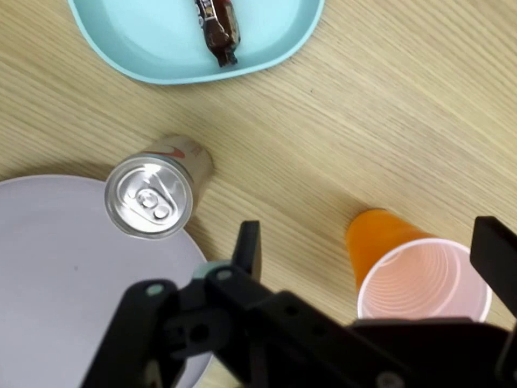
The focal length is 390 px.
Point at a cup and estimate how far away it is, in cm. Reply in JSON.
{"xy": [419, 282], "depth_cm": 34.2}
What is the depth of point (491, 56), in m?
0.346
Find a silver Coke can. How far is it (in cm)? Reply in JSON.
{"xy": [158, 179], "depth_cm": 24.1}
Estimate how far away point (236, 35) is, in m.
0.303
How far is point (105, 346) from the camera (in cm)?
8.4
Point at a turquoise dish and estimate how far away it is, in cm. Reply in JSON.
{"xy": [144, 34], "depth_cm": 31.2}
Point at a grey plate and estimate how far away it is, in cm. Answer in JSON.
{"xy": [43, 264], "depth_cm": 35.1}
